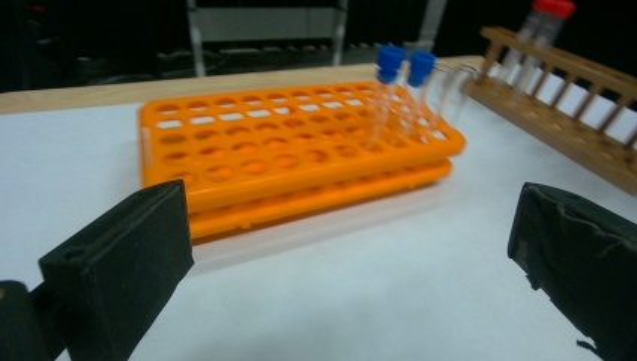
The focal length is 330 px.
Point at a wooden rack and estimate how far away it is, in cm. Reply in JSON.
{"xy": [604, 154], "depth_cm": 34.4}
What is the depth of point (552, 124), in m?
0.39
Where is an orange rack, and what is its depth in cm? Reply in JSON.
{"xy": [275, 158], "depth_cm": 22.5}
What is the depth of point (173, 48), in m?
1.96
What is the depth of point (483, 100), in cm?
43.8
